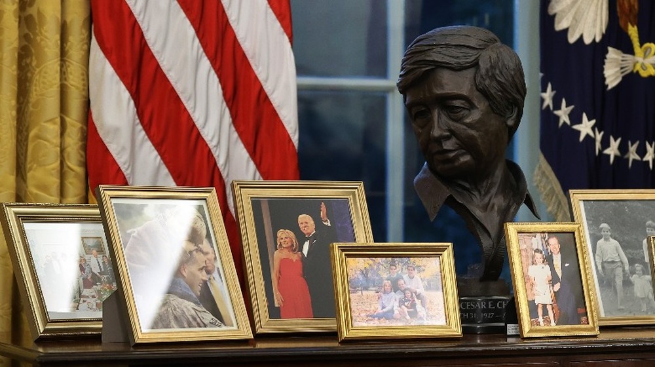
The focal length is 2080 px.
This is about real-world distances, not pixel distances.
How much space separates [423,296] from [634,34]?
2580 mm

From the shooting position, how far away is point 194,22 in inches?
216

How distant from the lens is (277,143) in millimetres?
5602

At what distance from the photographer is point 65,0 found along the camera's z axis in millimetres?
5180

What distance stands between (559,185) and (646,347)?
218cm

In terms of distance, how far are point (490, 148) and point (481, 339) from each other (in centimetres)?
55

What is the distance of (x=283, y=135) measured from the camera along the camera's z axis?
5609mm

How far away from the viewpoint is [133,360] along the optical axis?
11.2 feet

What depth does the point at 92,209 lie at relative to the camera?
4227mm

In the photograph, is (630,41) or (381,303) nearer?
(381,303)

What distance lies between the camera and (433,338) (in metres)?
3.91

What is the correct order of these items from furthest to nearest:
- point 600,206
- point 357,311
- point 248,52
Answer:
1. point 248,52
2. point 600,206
3. point 357,311

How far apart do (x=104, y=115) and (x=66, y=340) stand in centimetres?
131

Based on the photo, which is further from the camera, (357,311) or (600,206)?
(600,206)

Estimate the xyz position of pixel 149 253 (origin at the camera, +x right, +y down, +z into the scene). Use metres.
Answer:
(-0.32, 0.13, 3.76)

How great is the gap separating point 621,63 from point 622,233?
5.94 ft

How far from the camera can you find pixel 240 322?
150 inches

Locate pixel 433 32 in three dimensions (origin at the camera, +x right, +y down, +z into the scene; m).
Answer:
(0.23, -0.32, 4.46)

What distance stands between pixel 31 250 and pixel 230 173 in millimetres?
1519

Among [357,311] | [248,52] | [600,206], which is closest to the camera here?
[357,311]

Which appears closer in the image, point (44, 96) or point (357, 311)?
point (357, 311)

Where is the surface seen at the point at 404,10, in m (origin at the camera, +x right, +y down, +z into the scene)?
(0.23, -0.53, 6.34)

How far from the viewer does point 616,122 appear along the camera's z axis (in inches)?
249
